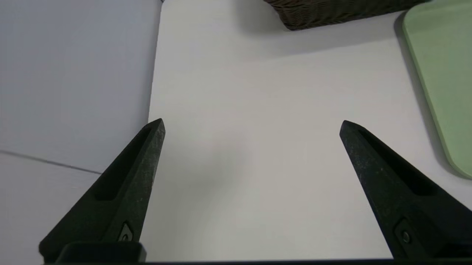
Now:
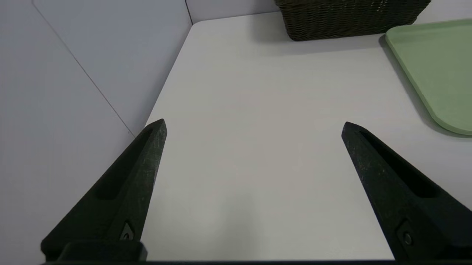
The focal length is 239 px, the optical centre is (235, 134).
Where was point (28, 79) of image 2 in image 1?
[15, 219]
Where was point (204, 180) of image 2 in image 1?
[215, 237]
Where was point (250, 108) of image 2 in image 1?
[249, 142]
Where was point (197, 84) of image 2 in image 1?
[186, 107]
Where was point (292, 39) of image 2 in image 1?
[288, 29]
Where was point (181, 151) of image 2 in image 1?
[187, 202]
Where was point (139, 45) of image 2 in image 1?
[110, 80]
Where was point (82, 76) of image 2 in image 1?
[65, 168]
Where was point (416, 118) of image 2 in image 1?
[426, 154]
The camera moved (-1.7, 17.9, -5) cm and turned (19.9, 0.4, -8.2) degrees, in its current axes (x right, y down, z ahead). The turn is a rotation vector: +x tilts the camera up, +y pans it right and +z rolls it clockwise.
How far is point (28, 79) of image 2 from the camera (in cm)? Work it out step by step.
Same point in image 1: (15, 219)
Lens distortion: small
With the camera's turn undone = (15, 219) rotated by (-19.9, -0.4, 8.2) degrees = (-49, 288)
Disparity in y = 288 - 79 = 209 px
Pixels from centre = 288 - 134 = 154 px
Depth = (focal length * move down - pixels from centre * move ahead) / disparity = (239 * 17.9 - 154 * (-5)) / 209 = (4278.1 - (-770)) / 209 = 5048.1 / 209 = 24.2 cm
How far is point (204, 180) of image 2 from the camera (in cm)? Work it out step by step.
Same point in image 1: (215, 237)
Lens distortion: small
With the camera's turn undone = (215, 237) rotated by (-19.9, -0.4, 8.2) degrees = (183, 353)
Disparity in y = 353 - 180 = 173 px
Pixels from centre = 353 - 134 = 219 px
Depth = (focal length * move down - pixels from centre * move ahead) / disparity = (239 * 17.9 - 219 * (-5)) / 173 = (4278.1 - (-1095)) / 173 = 5373.1 / 173 = 31.1 cm
